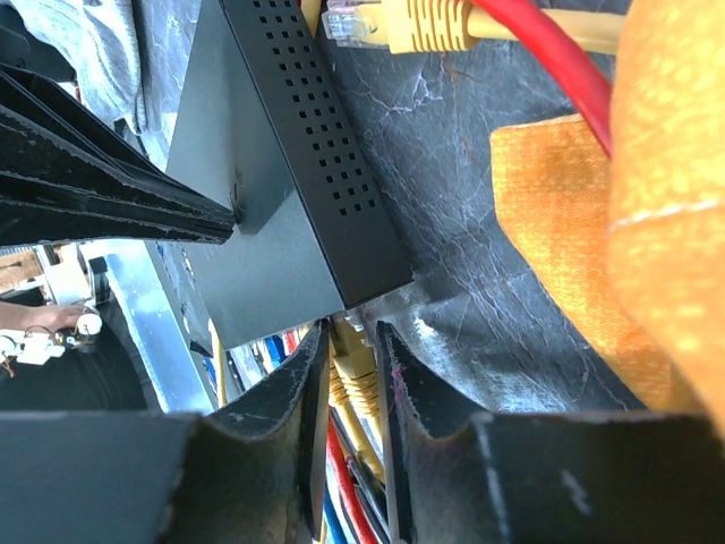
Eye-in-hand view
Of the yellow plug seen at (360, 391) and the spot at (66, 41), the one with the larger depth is the spot at (66, 41).
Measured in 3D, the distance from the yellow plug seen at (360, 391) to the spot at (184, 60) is 8 in.
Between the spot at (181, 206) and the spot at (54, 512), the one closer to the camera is the spot at (54, 512).
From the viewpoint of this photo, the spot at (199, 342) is 16 in away.
